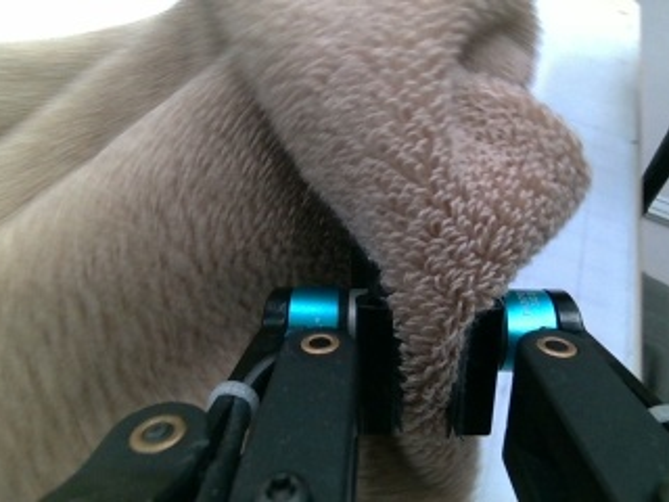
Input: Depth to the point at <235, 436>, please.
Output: 6.0cm
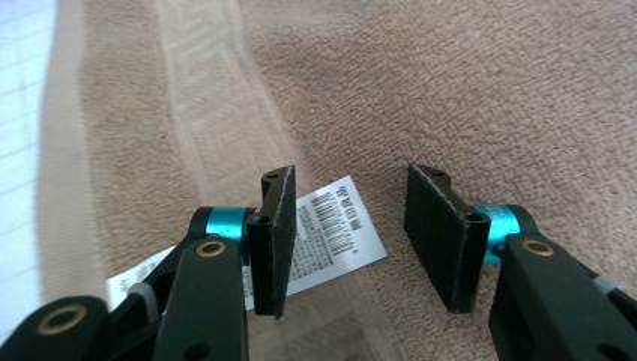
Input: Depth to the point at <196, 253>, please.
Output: 6.9cm
